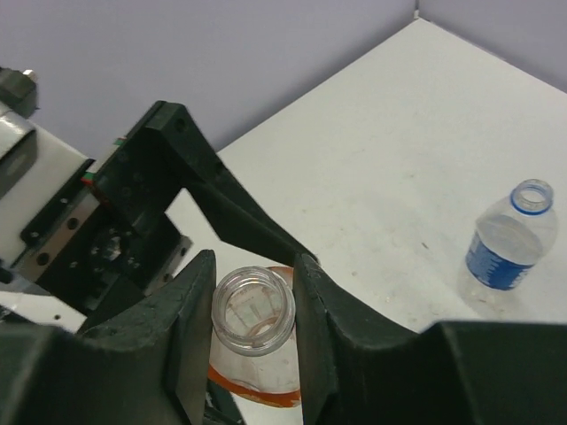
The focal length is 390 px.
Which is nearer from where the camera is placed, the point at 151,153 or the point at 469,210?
the point at 151,153

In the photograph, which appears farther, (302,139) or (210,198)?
(302,139)

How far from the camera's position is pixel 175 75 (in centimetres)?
61.7

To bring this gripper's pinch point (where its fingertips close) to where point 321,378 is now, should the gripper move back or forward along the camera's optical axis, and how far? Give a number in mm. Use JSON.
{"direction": "back", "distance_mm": 66}

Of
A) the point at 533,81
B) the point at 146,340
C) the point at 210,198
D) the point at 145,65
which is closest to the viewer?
the point at 146,340

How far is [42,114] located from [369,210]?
1.689 feet

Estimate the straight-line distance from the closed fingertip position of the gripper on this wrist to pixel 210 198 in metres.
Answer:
0.074

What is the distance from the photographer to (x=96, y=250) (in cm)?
19.0

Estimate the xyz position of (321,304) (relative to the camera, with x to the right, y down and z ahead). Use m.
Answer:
(0.009, 0.022, 0.093)

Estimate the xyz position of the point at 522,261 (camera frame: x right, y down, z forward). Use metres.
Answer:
(0.234, 0.048, 0.387)

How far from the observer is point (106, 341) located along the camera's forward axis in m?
0.063

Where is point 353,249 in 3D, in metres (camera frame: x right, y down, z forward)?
(0.105, 0.056, 0.593)

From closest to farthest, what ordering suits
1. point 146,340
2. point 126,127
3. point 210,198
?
1. point 146,340
2. point 210,198
3. point 126,127

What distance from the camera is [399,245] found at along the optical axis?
58.0 centimetres

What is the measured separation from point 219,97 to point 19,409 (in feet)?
2.313

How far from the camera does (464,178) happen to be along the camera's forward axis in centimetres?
61.0

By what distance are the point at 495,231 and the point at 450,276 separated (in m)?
0.173

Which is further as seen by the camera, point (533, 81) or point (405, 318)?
point (533, 81)

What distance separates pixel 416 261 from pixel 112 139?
0.519m

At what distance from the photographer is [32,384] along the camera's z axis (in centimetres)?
3.3

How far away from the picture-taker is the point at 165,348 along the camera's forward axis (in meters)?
0.067

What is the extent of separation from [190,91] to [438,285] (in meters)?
0.495

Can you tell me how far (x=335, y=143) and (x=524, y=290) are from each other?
368mm

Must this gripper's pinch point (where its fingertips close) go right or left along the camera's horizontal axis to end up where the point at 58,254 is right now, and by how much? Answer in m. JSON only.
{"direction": "left", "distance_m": 0.092}

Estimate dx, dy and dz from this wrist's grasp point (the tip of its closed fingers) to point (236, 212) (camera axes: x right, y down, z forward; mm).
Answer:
(-15, -18, 62)

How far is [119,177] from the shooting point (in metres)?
0.181

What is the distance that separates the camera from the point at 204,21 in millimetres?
585
